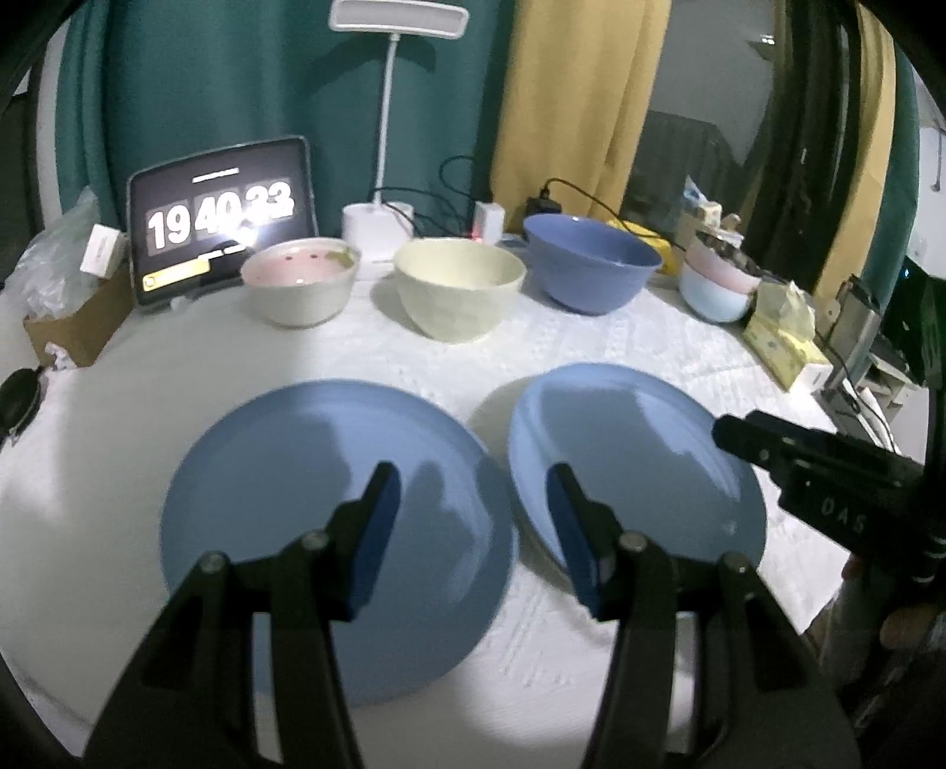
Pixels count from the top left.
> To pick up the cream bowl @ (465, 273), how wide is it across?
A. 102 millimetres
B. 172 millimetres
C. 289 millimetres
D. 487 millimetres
A
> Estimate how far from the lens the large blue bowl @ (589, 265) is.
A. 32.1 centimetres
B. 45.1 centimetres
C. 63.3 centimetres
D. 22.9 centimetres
A
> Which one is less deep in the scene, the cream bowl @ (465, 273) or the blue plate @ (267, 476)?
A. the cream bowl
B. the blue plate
B
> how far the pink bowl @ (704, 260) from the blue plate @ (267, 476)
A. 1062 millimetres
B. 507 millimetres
B
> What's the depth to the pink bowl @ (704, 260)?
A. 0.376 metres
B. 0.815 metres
A
